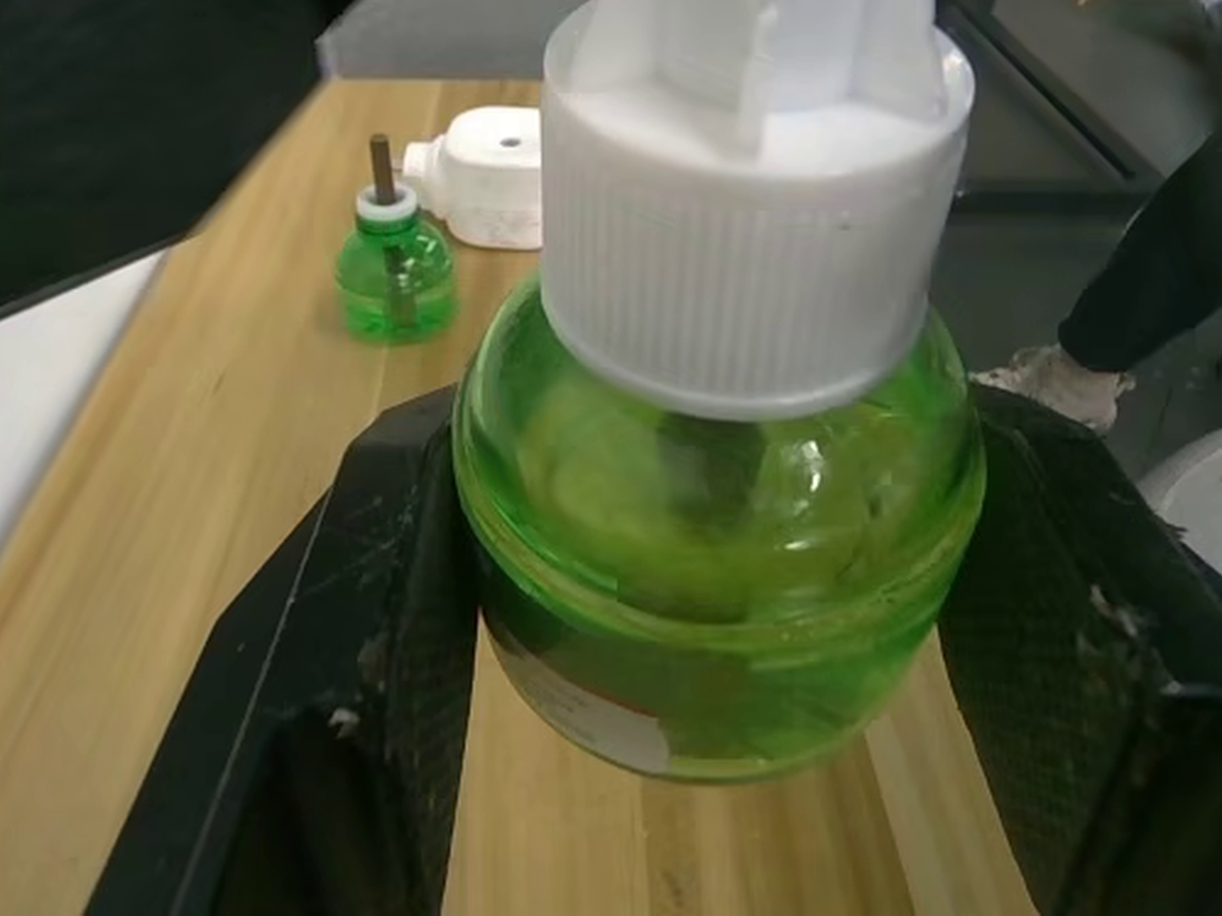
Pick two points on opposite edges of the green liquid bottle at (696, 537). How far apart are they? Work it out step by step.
True size ≈ 3.6 cm
Edges: (467, 515), (959, 563)
Apparent size = √((959 − 467)² + (563 − 515)²) = 494 px
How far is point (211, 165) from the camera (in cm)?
6.7
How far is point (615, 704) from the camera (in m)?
0.07
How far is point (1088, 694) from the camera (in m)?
0.06
